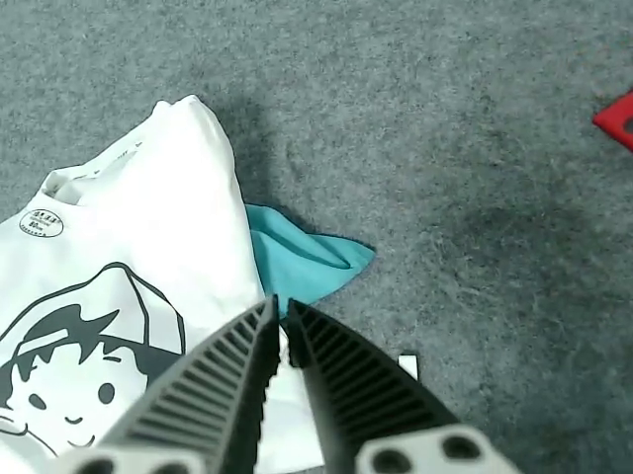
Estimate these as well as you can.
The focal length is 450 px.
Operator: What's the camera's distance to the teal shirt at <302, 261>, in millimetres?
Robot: 288 millimetres
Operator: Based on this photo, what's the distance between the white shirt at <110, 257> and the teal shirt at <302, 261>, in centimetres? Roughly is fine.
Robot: 12 centimetres
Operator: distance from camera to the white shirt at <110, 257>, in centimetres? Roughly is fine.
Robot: 28 centimetres
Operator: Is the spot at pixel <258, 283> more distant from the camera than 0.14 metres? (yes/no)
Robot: yes
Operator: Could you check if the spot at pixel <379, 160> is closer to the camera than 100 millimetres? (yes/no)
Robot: no
